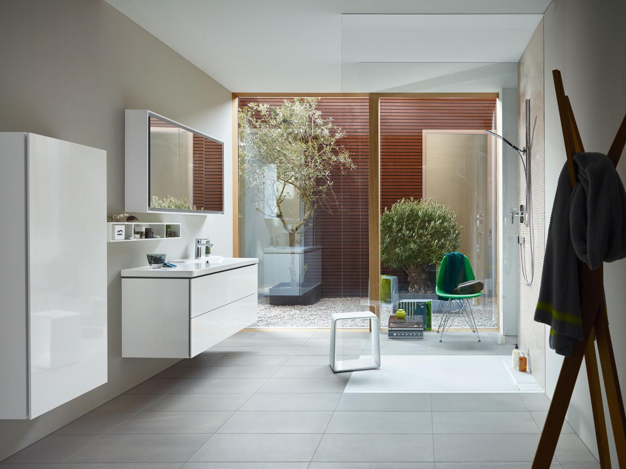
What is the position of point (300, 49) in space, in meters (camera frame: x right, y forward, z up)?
(-0.10, 4.22, 1.59)

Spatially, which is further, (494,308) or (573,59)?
(494,308)

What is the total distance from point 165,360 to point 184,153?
1771mm

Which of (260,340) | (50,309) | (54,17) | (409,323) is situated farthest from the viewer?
(260,340)

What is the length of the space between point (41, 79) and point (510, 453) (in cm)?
318

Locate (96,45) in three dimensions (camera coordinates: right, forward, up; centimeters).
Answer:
(-141, 320, 123)

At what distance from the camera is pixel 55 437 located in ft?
9.03

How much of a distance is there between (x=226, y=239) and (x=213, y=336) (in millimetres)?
1718

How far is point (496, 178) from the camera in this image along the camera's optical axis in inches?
125

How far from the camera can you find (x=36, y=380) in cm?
225

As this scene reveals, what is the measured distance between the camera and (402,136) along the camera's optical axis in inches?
130

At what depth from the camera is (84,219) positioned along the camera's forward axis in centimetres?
261

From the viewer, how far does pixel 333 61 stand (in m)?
4.52

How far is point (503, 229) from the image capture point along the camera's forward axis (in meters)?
3.21

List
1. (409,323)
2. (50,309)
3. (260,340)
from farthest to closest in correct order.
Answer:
1. (260,340)
2. (409,323)
3. (50,309)

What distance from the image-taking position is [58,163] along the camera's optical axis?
2.40 meters

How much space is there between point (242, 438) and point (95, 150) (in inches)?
70.2

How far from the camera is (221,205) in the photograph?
5052 mm

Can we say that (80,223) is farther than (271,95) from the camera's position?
No

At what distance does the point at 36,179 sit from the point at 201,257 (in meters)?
2.37

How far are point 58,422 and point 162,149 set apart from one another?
1984 mm

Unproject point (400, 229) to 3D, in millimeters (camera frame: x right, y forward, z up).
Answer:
(592, 3327, 35)

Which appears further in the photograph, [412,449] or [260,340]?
[260,340]
